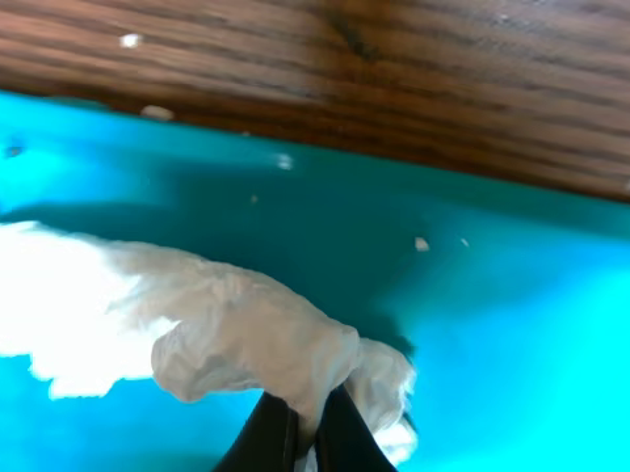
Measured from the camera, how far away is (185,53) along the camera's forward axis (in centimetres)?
8.2

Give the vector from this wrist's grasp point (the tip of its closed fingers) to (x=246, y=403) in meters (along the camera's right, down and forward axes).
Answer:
(-0.016, 0.011, 0.019)

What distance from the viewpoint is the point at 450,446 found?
112mm

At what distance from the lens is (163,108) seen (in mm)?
87

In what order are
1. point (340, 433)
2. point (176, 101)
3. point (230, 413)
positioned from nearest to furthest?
point (340, 433) < point (176, 101) < point (230, 413)

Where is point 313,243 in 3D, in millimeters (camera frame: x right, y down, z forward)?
(0, 2, 94)

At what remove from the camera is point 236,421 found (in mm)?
117

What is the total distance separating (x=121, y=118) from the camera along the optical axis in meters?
0.084

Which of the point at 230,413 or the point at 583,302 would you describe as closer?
the point at 583,302

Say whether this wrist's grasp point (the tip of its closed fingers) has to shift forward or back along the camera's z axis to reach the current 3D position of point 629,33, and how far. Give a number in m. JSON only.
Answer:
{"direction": "back", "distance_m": 0.024}

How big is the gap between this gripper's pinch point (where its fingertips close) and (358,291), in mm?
25

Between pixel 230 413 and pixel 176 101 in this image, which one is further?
pixel 230 413

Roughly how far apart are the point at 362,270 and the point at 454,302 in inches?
0.84

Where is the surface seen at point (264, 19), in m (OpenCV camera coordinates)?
(-0.009, -0.039, 0.077)

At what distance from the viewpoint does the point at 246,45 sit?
8.0 centimetres

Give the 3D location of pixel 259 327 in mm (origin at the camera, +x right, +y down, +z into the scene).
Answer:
(-11, 18, 83)

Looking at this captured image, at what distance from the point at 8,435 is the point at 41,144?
102mm

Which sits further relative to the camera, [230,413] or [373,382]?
[230,413]

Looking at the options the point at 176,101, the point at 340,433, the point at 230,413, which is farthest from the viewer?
the point at 230,413

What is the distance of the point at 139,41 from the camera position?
8.2 cm

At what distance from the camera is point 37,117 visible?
0.085m

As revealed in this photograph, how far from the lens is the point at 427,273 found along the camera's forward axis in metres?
0.093

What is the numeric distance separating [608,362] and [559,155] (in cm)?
5.0

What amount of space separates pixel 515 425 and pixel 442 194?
0.065m

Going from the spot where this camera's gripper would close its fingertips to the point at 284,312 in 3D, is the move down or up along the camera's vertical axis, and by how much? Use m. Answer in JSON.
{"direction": "up", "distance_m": 0.019}

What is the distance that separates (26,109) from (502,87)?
9.2 centimetres
